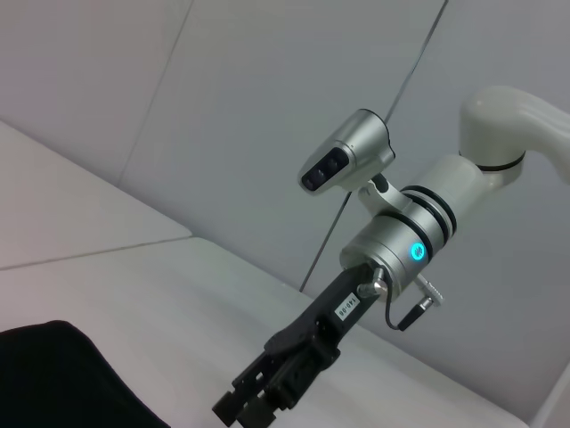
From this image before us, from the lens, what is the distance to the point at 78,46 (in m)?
0.98

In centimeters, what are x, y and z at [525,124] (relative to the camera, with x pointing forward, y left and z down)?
(47.9, -21.5, -8.1)

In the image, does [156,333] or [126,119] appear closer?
[156,333]

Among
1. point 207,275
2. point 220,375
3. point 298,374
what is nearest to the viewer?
point 298,374

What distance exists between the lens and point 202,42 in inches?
36.05

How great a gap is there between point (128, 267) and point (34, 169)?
0.30 meters

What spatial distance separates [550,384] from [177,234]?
606 mm

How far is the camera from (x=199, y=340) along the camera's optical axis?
56.7cm

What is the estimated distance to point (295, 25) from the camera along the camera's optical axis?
0.87m

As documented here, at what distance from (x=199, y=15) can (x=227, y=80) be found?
0.12 m

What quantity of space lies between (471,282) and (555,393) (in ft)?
0.65

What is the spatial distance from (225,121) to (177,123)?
0.09m

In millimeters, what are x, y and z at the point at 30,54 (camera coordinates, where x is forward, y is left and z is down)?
(1005, 455, -298)

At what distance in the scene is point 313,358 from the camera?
0.41 metres

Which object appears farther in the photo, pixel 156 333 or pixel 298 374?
pixel 156 333

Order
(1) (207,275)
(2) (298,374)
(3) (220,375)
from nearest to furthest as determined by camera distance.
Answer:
(2) (298,374) < (3) (220,375) < (1) (207,275)

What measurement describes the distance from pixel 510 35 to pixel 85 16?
705 millimetres

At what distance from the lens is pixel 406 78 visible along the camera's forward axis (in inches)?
32.55

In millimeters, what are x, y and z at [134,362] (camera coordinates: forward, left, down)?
(474, 126, 126)

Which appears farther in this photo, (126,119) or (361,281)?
(126,119)

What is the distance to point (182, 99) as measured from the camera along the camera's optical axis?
0.94 meters

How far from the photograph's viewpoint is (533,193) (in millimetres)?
789

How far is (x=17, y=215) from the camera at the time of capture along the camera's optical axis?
659 millimetres
